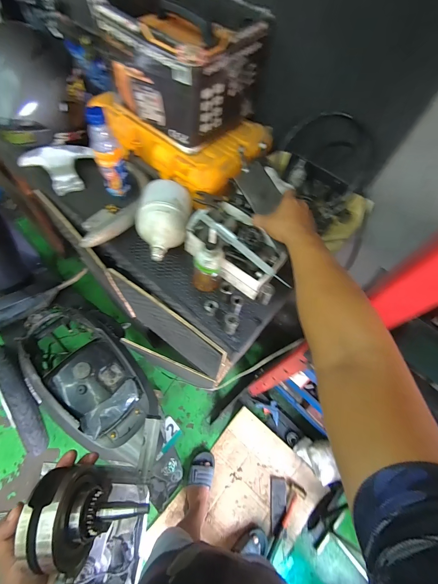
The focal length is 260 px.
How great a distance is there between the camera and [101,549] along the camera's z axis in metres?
0.972

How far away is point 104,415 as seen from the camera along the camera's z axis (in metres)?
0.790

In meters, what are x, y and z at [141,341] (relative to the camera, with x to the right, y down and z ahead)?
(-0.449, 0.286, 1.471)

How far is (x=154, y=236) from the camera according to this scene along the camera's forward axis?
1.880 feet

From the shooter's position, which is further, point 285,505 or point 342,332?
point 285,505

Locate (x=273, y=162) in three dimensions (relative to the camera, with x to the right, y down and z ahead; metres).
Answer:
(0.156, -0.373, 0.745)

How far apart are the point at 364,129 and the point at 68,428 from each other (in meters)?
1.158

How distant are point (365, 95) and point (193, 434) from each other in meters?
1.431

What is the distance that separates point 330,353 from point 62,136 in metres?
0.868

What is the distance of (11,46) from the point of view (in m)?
0.594

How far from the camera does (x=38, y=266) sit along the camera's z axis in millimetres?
1383

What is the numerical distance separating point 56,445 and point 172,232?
1299mm

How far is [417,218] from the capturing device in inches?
25.93

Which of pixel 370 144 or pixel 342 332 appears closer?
pixel 342 332

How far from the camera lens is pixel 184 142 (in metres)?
0.617

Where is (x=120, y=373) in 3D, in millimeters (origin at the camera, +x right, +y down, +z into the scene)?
(-348, 288, 896)

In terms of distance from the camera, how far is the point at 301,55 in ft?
2.039

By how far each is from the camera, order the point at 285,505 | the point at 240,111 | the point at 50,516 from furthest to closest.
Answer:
1. the point at 285,505
2. the point at 240,111
3. the point at 50,516

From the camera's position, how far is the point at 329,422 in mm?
272

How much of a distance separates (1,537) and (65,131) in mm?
876

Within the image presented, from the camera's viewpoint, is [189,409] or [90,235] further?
[189,409]

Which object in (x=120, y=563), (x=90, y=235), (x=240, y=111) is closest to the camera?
(x=90, y=235)

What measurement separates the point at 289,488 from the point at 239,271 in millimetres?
1176
